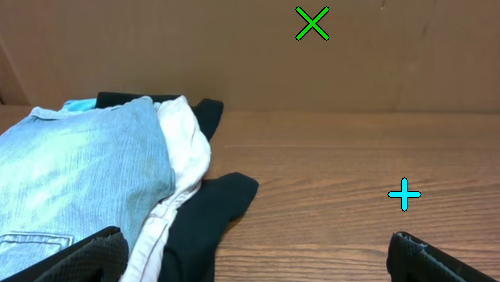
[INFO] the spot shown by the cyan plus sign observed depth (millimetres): 374
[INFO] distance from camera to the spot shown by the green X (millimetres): 522
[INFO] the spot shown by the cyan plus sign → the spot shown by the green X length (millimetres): 345
